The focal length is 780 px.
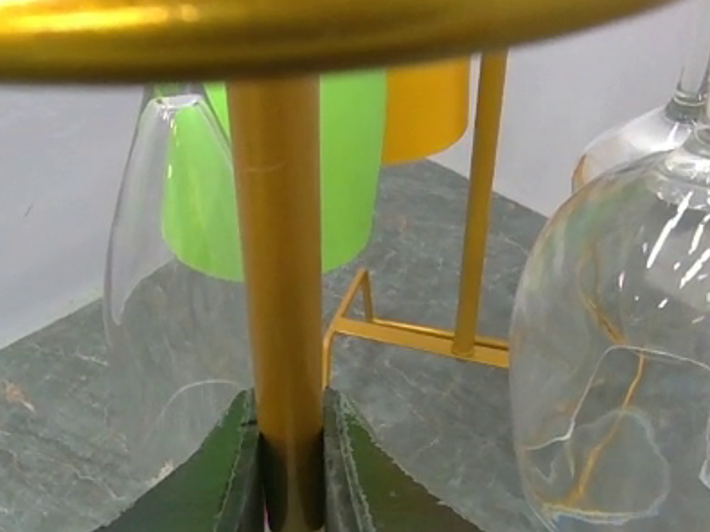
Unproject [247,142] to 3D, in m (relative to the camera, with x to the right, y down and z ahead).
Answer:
(-0.012, -0.013, 0.085)

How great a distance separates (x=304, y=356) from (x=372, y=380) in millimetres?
367

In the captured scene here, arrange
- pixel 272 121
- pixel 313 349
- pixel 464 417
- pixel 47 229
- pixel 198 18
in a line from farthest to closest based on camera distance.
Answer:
pixel 47 229
pixel 464 417
pixel 313 349
pixel 272 121
pixel 198 18

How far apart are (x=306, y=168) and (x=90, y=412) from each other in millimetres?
413

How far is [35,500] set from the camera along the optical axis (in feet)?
1.338

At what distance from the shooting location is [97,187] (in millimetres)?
588

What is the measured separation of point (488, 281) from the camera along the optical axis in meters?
0.536

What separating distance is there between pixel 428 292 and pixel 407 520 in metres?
0.450

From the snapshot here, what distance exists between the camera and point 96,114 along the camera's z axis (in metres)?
0.563

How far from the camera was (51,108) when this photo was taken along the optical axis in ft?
1.764

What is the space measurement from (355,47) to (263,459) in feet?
0.230

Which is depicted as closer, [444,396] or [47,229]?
[444,396]

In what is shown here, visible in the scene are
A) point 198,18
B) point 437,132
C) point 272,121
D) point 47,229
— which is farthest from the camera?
point 47,229

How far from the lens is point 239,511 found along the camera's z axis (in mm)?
87

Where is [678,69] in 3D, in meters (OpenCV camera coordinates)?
(0.187, -0.114, 0.472)

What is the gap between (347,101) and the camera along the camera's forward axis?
22.8cm

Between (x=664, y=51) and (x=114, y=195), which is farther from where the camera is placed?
(x=114, y=195)

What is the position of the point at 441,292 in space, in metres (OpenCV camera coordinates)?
(0.057, 0.018, 0.530)

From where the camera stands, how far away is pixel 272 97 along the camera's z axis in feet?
0.265

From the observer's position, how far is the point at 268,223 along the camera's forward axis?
0.092m

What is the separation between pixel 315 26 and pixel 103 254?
588 millimetres

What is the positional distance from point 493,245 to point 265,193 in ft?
1.610

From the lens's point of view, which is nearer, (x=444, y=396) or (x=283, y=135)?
(x=283, y=135)
